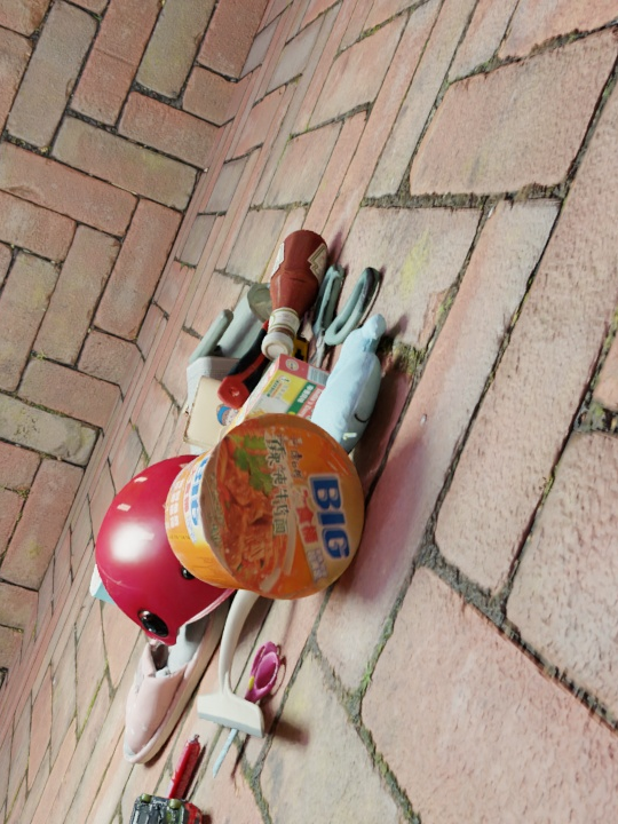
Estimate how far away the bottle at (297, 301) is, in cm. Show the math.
Edge pixels: (313, 231), (270, 360)
Real span ≈ 15.9 cm
Span in the image = √((313 − 270)² + (360 − 231)²) = 136 px
Focal length ≈ 1050 px
Depth = focal length × real span ÷ span in the image = 1050 × 15.9 ÷ 136 = 122.8 cm
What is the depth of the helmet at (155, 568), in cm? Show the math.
Edge pixels: (128, 481), (175, 641)
Real span ≈ 17.8 cm
Span in the image = √((175 − 128)² + (641 − 481)²) = 167 px
Depth = focal length × real span ÷ span in the image = 1050 × 17.8 ÷ 167 = 111.9 cm
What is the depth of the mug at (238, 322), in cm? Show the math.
Edge pixels: (268, 284), (191, 364)
Real span ≈ 13.9 cm
Span in the image = √((268 − 191)² + (364 − 284)²) = 111 px
Depth = focal length × real span ÷ span in the image = 1050 × 13.9 ÷ 111 = 131.5 cm
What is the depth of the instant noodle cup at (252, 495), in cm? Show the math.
Edge pixels: (164, 506), (364, 506)
Real span ≈ 16.8 cm
Span in the image = 364 − 164 = 200 px
Depth = focal length × real span ÷ span in the image = 1050 × 16.8 ÷ 200 = 88.2 cm
